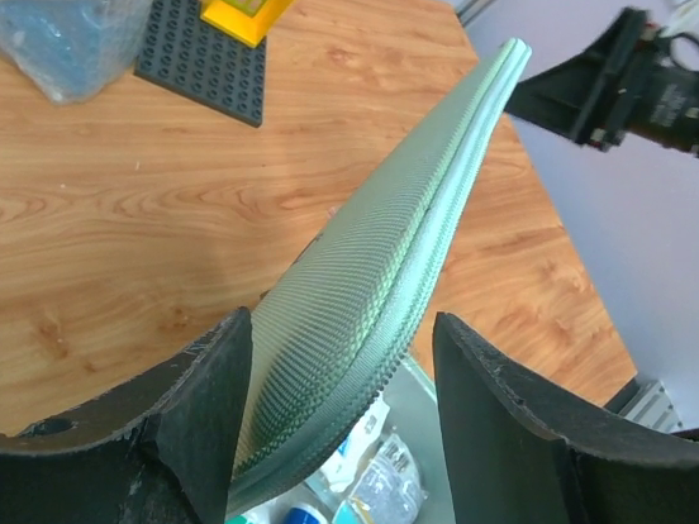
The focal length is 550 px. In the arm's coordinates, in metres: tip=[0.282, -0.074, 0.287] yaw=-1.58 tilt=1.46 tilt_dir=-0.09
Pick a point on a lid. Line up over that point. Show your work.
Lid: at (408, 212)
Where the gripper would land: (341, 318)
Gap right in the image ≈ 0.000 m
Gap up in the image ≈ 0.018 m
Image right, in the arm's axes = (cos(yaw), sin(yaw)) = (cos(-1.58), sin(-1.58)) = (-0.009, -1.000)
Image up, in the arm's axes = (-sin(yaw), cos(yaw)) = (1.000, -0.009)
Move = gap right × image right + gap up × image up = 0.000 × (-0.009, -1.000) + 0.018 × (1.000, -0.009) = (0.018, 0.000) m
New position = tip + move = (0.282, -0.074) + (0.018, 0.000) = (0.300, -0.074) m
Distance to move = √(0.018² + 0.000²) = 0.018 m
Lined up before the move (within 0.02 m)? 0.018 < 0.02, so yes
